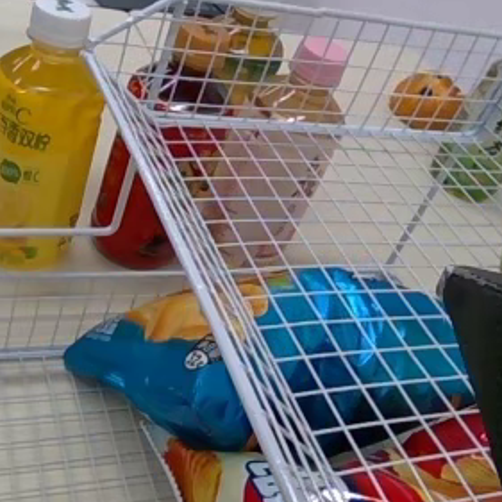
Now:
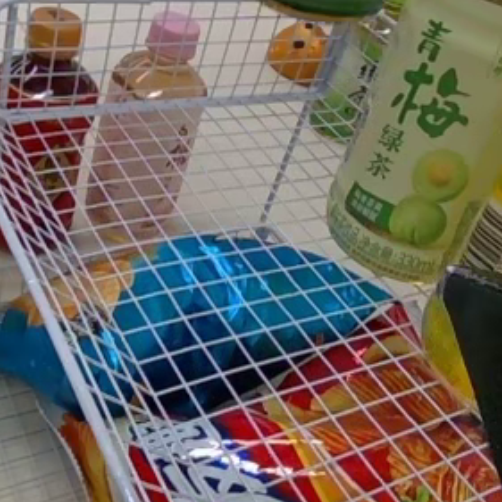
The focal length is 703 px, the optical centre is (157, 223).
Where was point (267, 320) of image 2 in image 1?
[398, 372]
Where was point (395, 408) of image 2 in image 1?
out of view
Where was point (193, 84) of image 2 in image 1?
[331, 110]
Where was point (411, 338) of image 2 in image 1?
out of view
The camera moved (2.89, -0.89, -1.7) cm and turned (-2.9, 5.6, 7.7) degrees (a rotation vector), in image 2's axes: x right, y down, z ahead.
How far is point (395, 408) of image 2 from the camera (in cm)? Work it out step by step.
In image 1: out of view, so can't triangulate
Depth ≈ 30.1 cm
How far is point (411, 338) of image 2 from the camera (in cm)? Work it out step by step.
In image 1: out of view, so can't triangulate
Depth ≈ 33.5 cm
